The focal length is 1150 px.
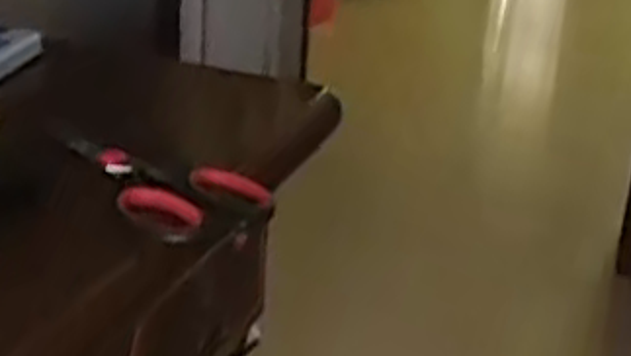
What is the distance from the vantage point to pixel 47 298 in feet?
2.378

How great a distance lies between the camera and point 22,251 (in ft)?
2.370

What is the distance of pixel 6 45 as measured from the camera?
0.921 meters

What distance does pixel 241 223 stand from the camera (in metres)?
0.706

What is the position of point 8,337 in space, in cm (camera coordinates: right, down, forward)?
(-19.3, 10.0, 71.7)

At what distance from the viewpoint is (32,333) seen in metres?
0.722

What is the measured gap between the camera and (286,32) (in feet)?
8.714

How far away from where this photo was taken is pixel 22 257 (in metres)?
0.722

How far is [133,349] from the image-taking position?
0.742 metres

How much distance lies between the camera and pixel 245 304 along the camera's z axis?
2.958ft
